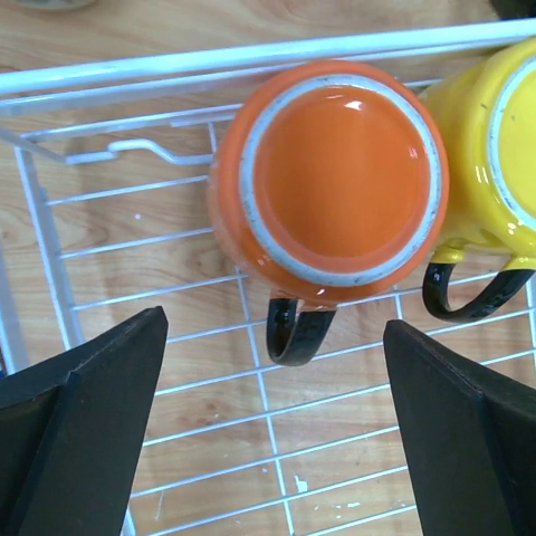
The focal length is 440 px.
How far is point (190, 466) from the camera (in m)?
0.281
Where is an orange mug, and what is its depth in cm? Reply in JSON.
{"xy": [329, 175], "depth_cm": 14.2}
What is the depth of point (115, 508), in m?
0.109
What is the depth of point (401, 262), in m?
0.149
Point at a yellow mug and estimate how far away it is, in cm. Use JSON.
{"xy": [530, 122], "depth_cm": 15.3}
